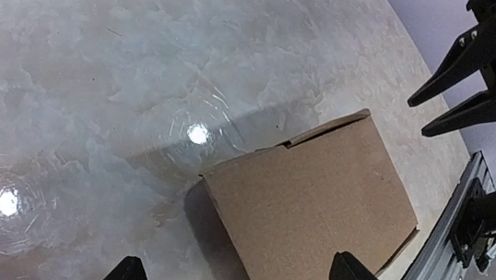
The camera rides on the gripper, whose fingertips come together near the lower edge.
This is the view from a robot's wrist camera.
Tell me the along-axis distance from the gripper's tips to the box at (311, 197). -> About 7.9 cm.
Relative to the gripper, how far over to the left or right is the box? -> Right 4.5 cm.
